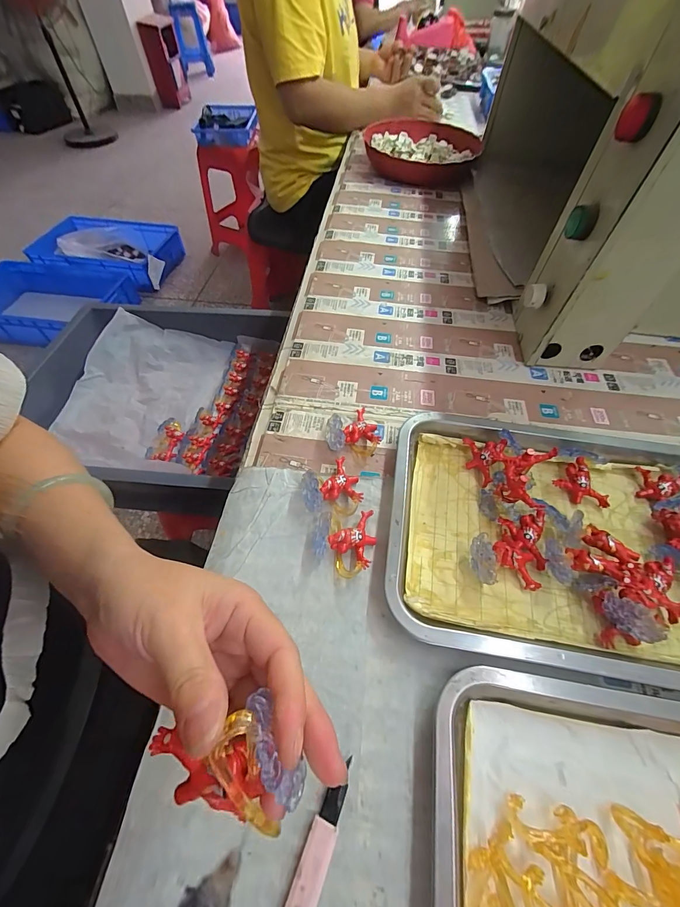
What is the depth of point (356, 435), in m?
0.345
